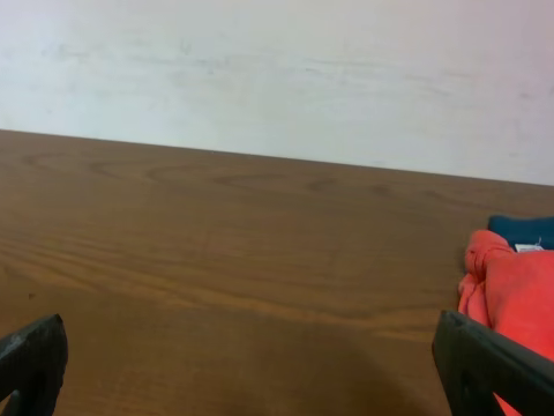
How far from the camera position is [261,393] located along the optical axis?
260 millimetres

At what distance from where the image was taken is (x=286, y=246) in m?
0.41

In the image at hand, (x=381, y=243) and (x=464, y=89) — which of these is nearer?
(x=381, y=243)

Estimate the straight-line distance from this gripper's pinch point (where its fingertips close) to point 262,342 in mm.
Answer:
215

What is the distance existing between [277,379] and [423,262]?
0.21 m

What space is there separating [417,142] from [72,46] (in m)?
0.55

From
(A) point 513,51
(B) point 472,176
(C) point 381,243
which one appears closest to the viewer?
(C) point 381,243

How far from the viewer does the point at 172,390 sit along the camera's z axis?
0.26 metres

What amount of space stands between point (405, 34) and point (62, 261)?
0.49 m

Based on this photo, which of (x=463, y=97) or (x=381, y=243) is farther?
(x=463, y=97)

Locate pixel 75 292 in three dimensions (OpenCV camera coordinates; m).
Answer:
(-0.181, 0.076, 0.322)

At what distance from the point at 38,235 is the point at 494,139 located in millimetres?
608

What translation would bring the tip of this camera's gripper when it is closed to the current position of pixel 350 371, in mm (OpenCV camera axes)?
(62, 87, 188)

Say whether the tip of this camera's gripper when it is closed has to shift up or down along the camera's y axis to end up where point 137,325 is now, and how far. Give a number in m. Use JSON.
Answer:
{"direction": "down", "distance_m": 0.062}

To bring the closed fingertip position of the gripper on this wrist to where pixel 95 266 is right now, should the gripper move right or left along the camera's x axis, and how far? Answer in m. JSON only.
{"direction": "left", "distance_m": 0.171}

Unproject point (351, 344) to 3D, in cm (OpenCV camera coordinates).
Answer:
(5.9, 10.9, 30.3)

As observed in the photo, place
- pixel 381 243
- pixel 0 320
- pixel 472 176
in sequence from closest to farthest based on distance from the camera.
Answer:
pixel 0 320 → pixel 381 243 → pixel 472 176

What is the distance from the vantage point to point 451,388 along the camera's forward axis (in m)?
0.09

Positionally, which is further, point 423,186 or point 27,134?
point 27,134

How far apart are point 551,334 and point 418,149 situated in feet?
1.12

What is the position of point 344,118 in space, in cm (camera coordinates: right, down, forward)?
(9.8, -13.2, 56.2)

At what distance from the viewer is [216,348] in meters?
0.29

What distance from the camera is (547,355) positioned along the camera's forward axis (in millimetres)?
274

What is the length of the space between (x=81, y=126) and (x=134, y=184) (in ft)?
0.70

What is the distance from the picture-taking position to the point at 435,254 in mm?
415

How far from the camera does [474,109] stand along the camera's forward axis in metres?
0.54

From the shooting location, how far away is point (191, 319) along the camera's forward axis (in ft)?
1.02
